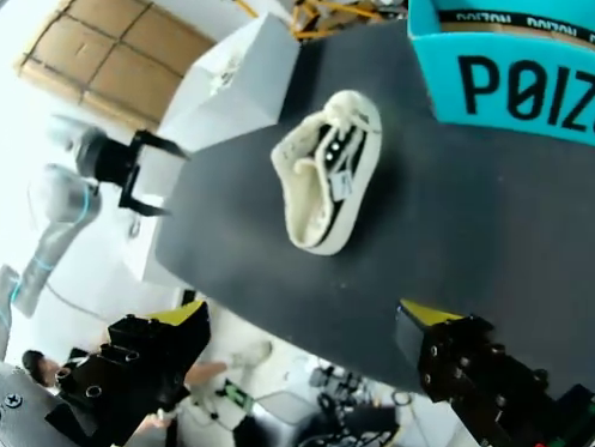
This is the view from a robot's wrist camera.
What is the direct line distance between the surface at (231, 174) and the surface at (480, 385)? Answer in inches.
22.8 inches

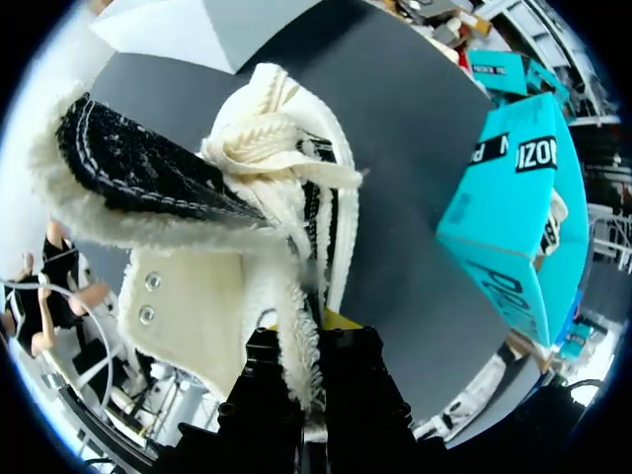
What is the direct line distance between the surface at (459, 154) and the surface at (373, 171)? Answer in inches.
6.0 inches

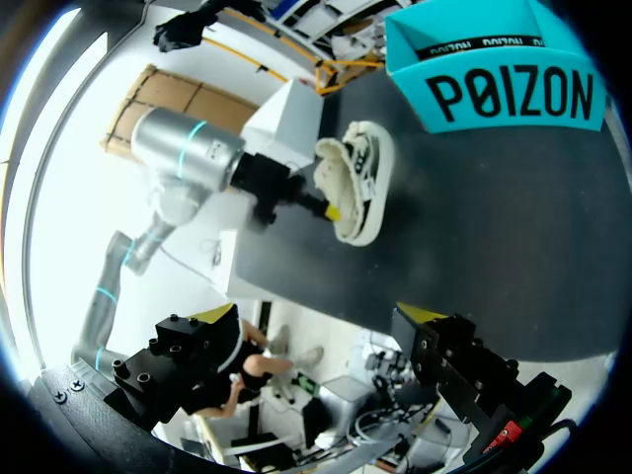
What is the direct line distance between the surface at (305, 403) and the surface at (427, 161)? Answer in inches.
69.7 inches

